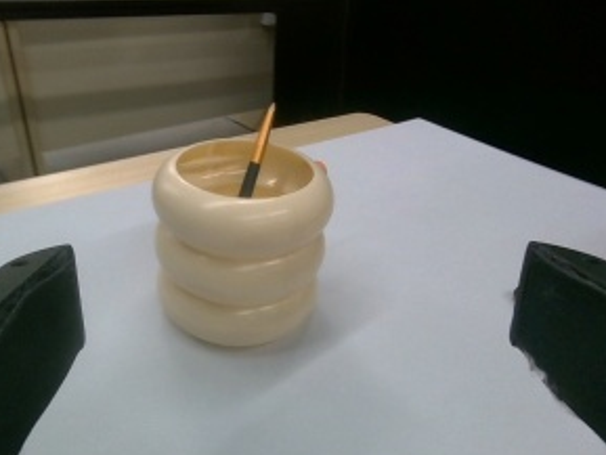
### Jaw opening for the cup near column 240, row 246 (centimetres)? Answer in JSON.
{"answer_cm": 9.6}

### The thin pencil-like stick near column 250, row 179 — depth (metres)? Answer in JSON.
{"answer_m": 0.278}

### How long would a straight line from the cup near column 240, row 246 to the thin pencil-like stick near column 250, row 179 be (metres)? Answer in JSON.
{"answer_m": 0.064}

